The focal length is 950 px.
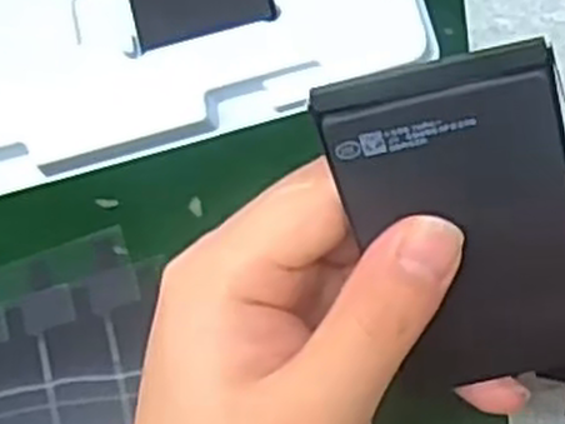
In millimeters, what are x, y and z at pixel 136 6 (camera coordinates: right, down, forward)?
(-50, -73, 355)

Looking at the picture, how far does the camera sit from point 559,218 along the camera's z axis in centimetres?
19.8

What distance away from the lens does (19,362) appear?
0.34 m

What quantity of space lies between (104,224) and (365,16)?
4.51 inches

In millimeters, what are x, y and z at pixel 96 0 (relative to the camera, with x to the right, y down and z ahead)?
(-64, -76, 360)

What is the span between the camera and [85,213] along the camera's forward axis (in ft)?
1.13

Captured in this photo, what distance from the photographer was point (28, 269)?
34.4cm

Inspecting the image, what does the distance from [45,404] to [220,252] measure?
146mm

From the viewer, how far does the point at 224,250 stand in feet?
0.69

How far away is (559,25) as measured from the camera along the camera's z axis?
328mm

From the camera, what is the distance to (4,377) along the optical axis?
335 millimetres

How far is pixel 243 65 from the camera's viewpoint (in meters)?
0.33

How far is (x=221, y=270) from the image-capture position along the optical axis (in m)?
0.21

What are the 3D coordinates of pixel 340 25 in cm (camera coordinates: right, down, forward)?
(2.1, -6.5, 33.1)
